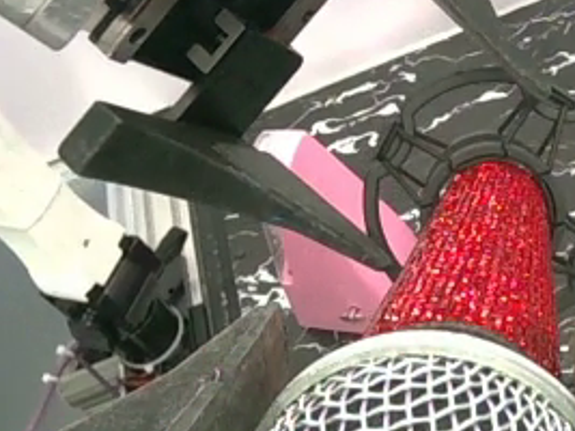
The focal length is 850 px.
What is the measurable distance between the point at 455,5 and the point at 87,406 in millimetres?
643

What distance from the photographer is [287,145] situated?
623mm

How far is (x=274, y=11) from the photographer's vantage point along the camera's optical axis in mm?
297

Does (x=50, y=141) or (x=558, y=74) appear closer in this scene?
(x=558, y=74)

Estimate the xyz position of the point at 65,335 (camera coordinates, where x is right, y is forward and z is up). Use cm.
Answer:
(-21.2, 87.5, -11.7)

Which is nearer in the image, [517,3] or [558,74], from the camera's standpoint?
[558,74]

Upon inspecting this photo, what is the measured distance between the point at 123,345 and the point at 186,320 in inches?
3.03

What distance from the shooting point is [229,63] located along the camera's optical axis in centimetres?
29.5

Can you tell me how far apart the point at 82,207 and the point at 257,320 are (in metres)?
0.56

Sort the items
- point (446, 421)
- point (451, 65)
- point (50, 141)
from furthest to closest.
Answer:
point (50, 141)
point (451, 65)
point (446, 421)

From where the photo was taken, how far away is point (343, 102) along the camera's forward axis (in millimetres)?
924

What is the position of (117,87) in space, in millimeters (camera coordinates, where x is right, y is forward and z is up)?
(-184, 985, 142)

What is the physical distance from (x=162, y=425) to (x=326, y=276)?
0.60 m

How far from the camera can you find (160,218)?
0.92 m

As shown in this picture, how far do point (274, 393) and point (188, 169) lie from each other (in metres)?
0.14

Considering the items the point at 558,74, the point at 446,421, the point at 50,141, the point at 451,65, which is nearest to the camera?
the point at 446,421

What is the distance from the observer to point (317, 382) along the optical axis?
11.1 cm

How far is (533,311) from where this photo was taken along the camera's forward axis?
0.483 ft

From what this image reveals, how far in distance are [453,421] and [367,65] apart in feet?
2.86

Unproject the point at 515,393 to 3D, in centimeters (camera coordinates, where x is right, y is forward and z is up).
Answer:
(2.8, 10.2, -2.2)

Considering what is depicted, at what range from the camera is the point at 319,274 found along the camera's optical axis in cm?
69.0

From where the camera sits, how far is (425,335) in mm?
113
